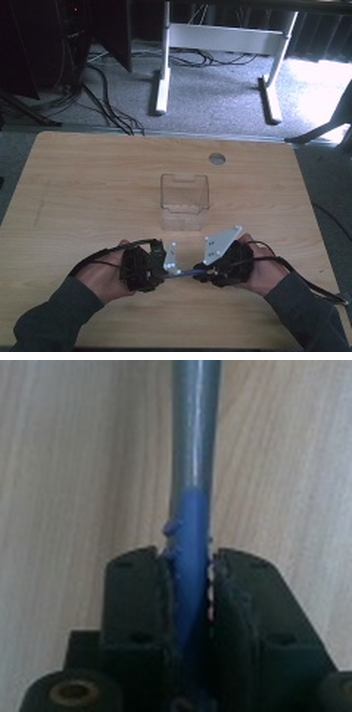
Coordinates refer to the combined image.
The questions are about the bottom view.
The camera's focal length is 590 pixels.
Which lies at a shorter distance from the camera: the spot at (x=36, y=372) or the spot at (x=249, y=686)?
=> The spot at (x=249, y=686)
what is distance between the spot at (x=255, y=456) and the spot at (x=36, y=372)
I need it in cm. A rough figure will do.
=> 7 centimeters
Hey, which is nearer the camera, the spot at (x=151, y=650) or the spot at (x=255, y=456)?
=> The spot at (x=151, y=650)
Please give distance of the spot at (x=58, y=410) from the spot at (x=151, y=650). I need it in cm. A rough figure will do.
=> 12 centimeters
